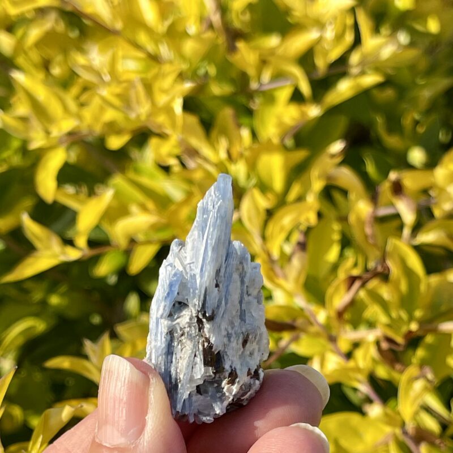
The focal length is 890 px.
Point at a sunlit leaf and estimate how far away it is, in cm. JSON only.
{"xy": [350, 88], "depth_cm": 42.2}
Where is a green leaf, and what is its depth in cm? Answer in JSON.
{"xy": [406, 274], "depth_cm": 39.9}
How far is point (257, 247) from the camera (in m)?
0.403
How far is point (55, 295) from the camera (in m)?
0.488
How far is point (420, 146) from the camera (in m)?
0.476
